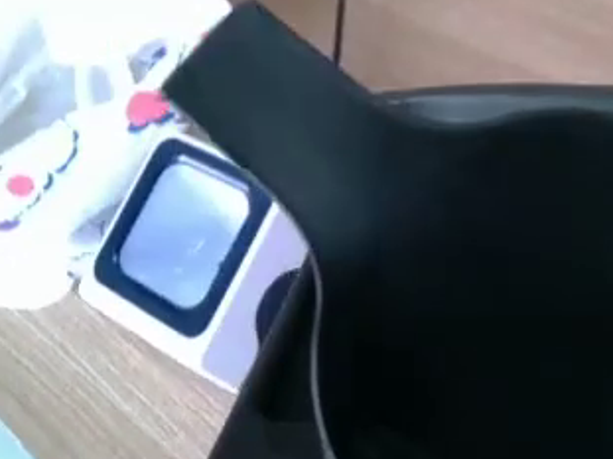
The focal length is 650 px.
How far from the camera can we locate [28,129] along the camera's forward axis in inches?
19.95

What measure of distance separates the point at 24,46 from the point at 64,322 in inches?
9.08

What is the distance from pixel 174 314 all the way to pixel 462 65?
22.9cm

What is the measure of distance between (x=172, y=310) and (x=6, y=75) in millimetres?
301

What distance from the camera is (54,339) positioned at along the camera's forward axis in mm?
427

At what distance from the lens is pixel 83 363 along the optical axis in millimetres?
412

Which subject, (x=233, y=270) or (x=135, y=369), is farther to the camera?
(x=135, y=369)

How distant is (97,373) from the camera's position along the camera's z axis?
1.327 feet

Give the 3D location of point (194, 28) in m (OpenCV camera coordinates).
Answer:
(-0.071, -0.131, 0.443)

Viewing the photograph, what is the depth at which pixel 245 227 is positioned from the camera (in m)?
0.323

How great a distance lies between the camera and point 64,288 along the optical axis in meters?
0.425

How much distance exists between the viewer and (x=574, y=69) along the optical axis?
369 mm

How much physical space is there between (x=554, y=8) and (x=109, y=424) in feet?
1.212

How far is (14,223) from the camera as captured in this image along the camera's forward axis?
398 mm

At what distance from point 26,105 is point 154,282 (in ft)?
0.808

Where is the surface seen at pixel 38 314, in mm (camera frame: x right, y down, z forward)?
(-168, 55, 440)

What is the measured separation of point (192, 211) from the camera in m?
0.345

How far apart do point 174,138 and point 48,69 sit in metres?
0.217

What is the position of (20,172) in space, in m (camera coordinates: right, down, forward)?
(-0.160, -0.032, 0.398)
